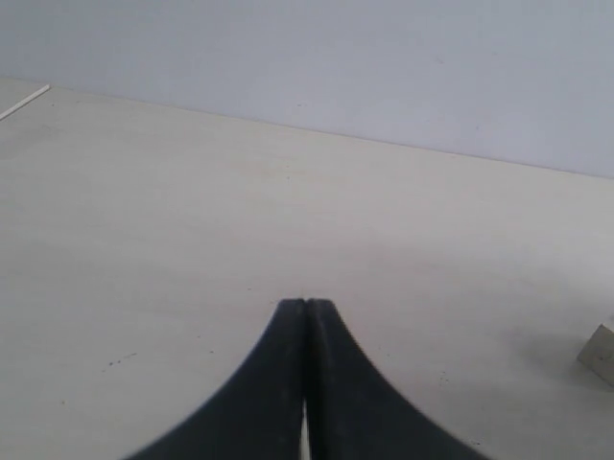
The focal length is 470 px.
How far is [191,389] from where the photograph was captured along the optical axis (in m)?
0.31

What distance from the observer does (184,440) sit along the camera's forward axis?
0.201 ft

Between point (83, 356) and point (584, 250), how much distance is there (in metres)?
0.50

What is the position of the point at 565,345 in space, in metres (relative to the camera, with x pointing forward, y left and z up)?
(0.394, -0.215, -0.113)

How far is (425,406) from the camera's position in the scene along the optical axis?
1.063 feet

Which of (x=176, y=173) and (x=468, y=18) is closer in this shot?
(x=176, y=173)

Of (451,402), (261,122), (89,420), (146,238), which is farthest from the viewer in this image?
(261,122)

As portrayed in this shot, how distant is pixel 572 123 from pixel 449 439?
0.70m

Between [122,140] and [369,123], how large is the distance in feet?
1.08

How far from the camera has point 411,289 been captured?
16.64 inches

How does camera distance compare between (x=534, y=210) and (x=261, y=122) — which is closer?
(x=534, y=210)

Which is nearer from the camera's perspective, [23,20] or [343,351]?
[343,351]

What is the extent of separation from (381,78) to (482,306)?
341 millimetres

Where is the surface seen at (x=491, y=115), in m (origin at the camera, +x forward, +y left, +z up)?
(0.654, -0.257, 0.129)

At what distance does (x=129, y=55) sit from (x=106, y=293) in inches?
15.33

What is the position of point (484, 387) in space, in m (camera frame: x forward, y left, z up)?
(0.346, -0.130, -0.130)

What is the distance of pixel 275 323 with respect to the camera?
100 millimetres

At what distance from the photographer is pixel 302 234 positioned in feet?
1.53

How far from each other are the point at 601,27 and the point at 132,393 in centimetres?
64.5

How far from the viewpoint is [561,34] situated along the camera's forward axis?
0.59 metres

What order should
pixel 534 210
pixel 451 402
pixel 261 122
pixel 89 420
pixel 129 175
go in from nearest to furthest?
pixel 89 420 → pixel 451 402 → pixel 129 175 → pixel 534 210 → pixel 261 122

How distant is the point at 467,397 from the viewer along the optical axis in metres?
0.34

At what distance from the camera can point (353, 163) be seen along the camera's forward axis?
613mm
